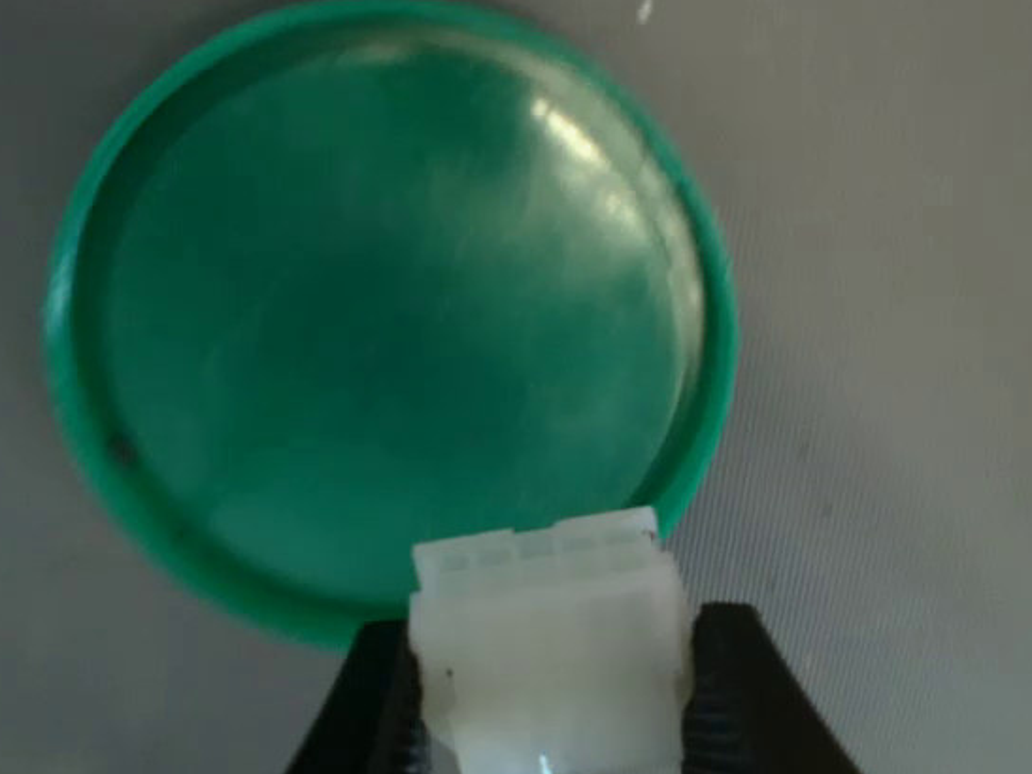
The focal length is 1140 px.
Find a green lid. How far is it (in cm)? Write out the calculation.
Pixel: (389, 312)
Edge pixels: (61, 417), (697, 190)
Span in the image = √((697 - 61)² + (417 - 190)²) = 675 px
Real span ≈ 9.2 cm
Depth = focal length · real span / span in the image = 1140 · 9.2 / 675 = 15.5 cm
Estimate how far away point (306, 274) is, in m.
0.155
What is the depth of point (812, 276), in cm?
15.9
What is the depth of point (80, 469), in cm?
16.4
